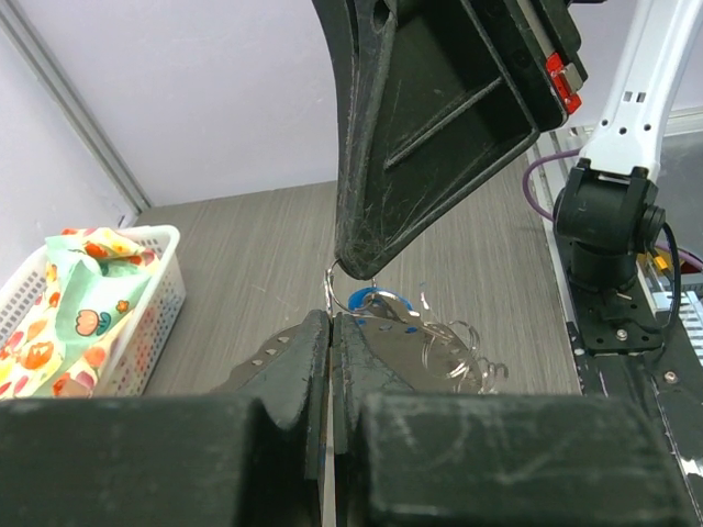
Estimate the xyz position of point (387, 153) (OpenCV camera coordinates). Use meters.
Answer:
(0.011, -0.035, 0.152)

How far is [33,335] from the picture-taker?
618mm

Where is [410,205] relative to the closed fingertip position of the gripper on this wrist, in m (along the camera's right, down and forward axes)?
(0.026, -0.038, 0.008)

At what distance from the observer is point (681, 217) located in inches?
22.54

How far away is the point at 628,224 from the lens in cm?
42.4

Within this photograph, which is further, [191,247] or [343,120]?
[191,247]

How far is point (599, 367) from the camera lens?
467mm

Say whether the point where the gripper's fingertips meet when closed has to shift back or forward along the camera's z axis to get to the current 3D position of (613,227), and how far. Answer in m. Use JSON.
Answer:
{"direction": "forward", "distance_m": 0.283}

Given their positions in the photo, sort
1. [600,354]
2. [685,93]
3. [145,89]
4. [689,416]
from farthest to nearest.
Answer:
[145,89]
[685,93]
[600,354]
[689,416]

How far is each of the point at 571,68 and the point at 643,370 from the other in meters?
0.396

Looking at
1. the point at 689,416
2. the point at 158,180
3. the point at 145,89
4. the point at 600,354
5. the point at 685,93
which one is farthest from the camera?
the point at 158,180

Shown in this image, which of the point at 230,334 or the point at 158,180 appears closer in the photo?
the point at 230,334

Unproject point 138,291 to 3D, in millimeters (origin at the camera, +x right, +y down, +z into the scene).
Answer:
(-261, 34, 572)

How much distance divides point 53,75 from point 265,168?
1.218 ft

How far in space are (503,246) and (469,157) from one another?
472 millimetres

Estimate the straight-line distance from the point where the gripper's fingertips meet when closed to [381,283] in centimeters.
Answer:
47.4

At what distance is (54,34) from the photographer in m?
0.721

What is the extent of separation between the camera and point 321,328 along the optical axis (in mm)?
127

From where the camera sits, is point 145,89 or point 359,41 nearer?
point 359,41

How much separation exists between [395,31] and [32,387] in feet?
2.035

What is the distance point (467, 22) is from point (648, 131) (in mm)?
345

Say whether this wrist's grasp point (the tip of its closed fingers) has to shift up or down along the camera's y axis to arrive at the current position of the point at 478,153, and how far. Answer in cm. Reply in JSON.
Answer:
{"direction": "up", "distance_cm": 5.7}

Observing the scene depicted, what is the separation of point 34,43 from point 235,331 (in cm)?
56.4

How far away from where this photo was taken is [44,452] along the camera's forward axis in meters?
0.032

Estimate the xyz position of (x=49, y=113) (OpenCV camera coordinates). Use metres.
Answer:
(-0.499, -0.248, 0.764)

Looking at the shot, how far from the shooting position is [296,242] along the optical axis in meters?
0.730

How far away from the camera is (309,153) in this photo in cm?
81.3
